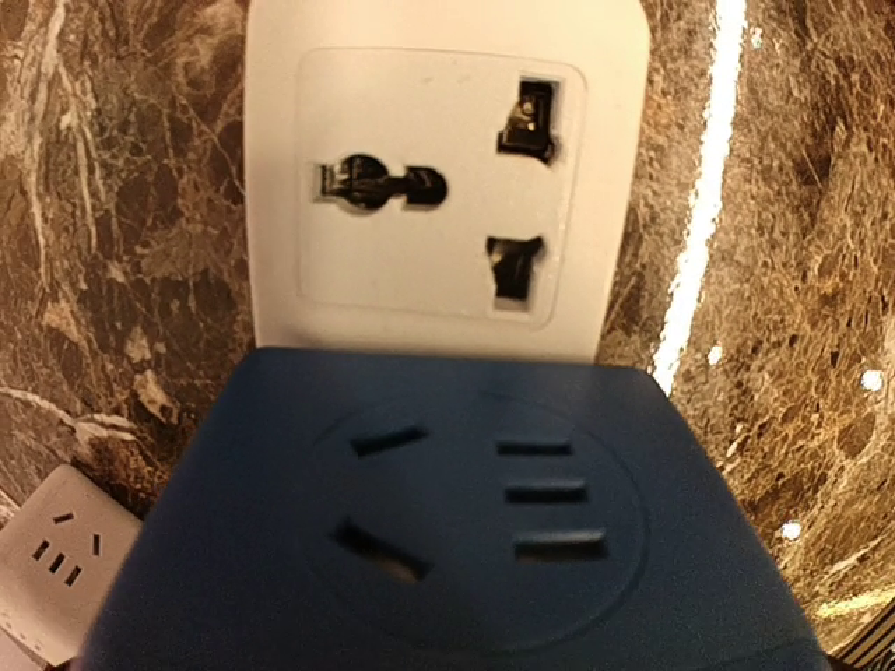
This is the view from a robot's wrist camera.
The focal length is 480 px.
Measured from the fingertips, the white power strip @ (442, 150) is 8.5 centimeters away.
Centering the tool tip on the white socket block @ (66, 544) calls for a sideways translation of 11.6 centimeters to the left.
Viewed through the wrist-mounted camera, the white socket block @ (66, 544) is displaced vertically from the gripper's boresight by 1.5 centimeters down.
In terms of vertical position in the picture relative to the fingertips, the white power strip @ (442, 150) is further up.
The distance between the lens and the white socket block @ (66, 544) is 10.8 centimeters.
